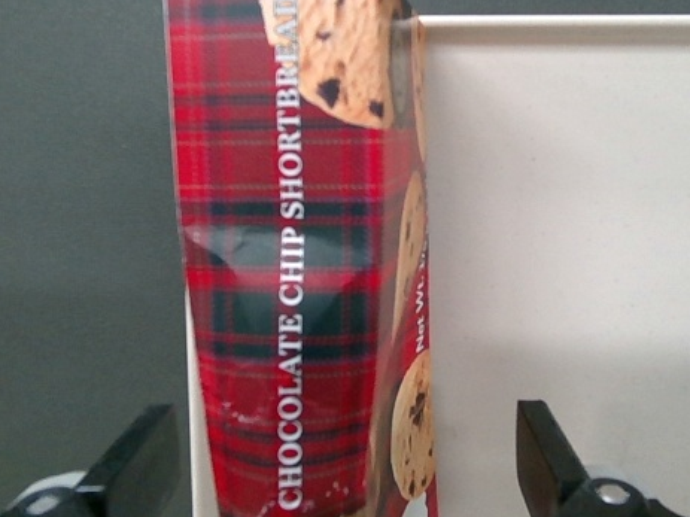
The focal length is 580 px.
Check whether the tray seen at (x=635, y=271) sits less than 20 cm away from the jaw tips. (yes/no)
Yes.
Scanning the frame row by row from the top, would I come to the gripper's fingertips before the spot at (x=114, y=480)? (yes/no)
Yes.
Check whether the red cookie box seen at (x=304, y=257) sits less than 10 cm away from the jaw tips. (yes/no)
Yes.
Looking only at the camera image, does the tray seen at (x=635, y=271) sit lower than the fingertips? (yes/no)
No.
